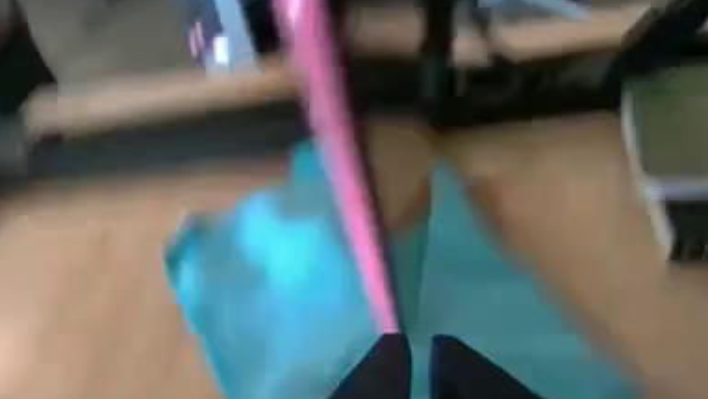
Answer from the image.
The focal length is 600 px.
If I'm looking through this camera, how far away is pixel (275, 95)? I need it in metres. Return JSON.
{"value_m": 0.531}

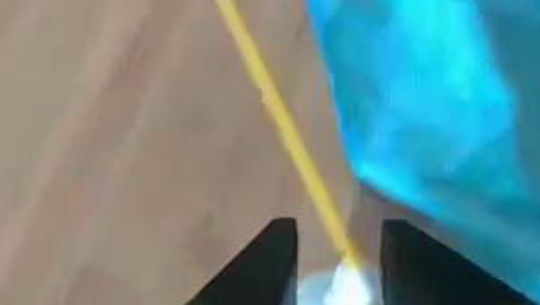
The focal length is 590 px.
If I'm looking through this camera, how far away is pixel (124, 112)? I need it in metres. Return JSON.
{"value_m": 0.334}

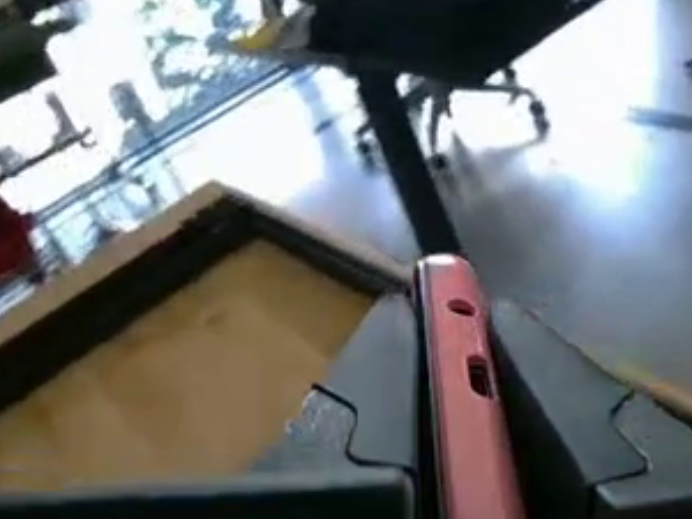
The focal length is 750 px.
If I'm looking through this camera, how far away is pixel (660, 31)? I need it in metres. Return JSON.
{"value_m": 3.311}

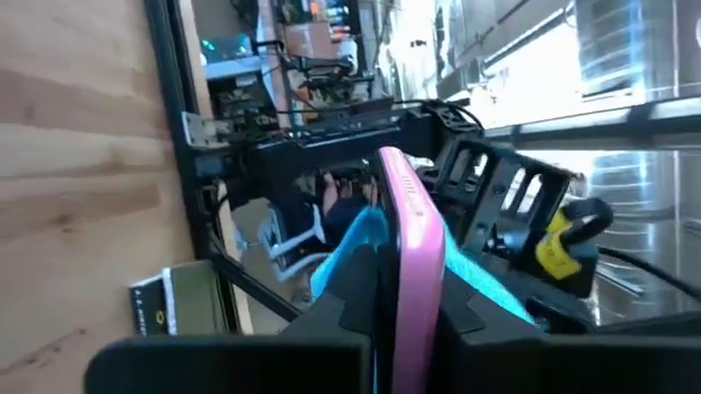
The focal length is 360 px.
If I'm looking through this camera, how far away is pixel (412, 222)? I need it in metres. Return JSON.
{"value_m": 0.069}

